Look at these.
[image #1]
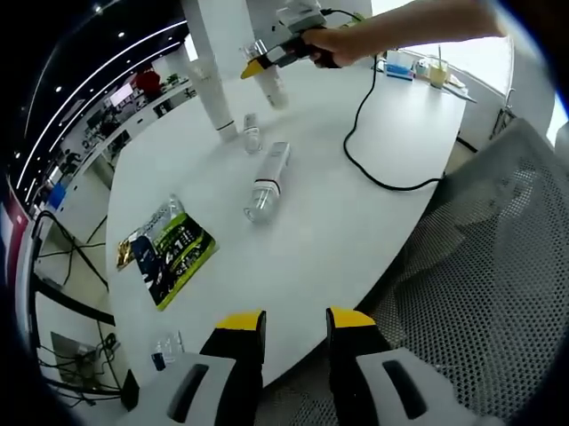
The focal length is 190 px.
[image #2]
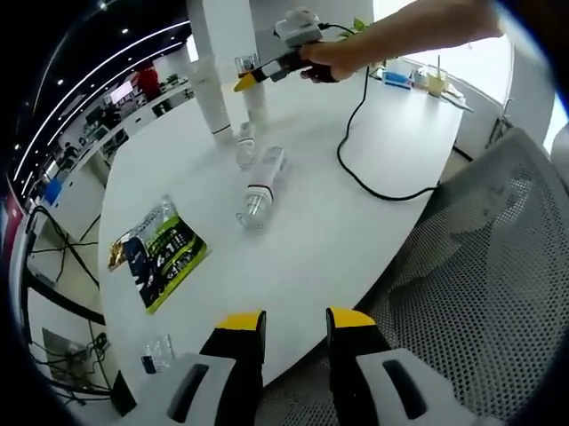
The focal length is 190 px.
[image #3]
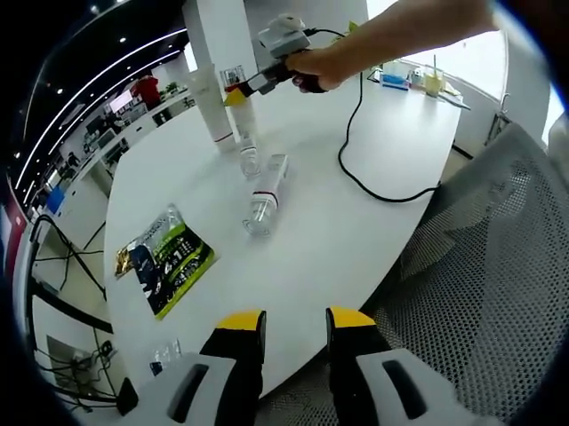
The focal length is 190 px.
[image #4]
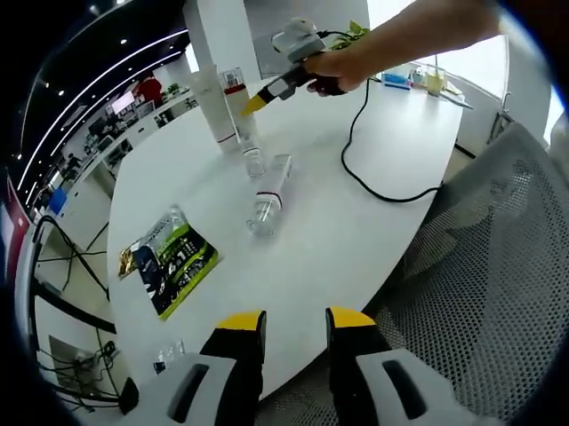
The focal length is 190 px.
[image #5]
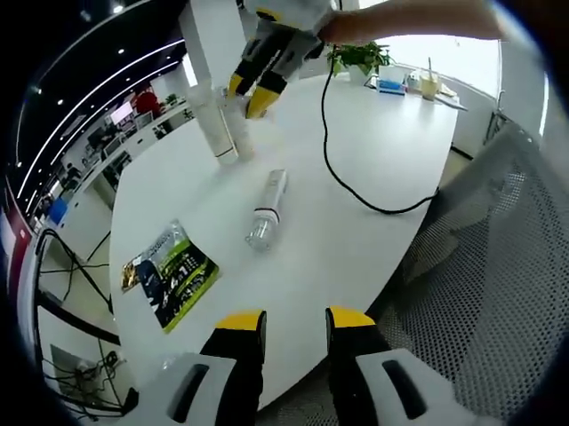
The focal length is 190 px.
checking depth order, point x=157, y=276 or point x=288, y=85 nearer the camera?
point x=157, y=276
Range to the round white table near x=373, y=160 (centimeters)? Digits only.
29.5
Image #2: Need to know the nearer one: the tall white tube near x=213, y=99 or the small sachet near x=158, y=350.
small sachet
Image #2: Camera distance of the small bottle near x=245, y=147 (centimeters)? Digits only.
28.0
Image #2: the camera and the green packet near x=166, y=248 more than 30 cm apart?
no
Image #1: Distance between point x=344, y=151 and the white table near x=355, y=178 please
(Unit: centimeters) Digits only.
5.8
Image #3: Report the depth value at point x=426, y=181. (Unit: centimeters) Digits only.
22.8
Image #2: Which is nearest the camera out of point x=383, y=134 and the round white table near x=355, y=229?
round white table near x=355, y=229
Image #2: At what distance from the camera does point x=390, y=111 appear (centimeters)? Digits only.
37.8
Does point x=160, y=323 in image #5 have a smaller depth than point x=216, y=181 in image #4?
yes
